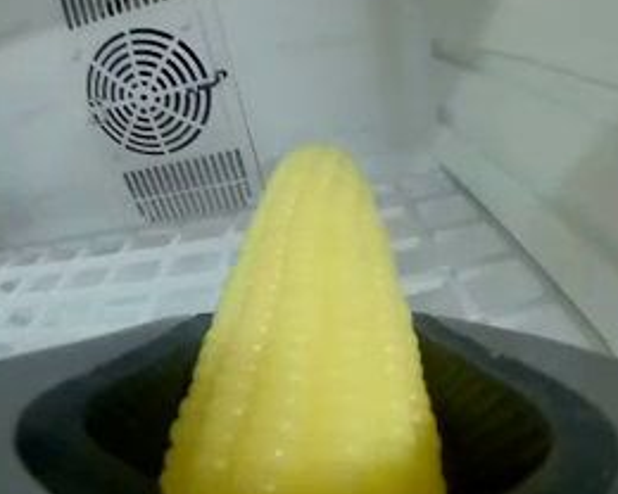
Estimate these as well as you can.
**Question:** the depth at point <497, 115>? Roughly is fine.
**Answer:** I'd estimate 14 centimeters.

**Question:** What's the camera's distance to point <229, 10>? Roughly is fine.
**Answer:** The depth is 17 centimeters.

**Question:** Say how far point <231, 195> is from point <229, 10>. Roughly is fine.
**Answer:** Roughly 12 centimeters in a straight line.

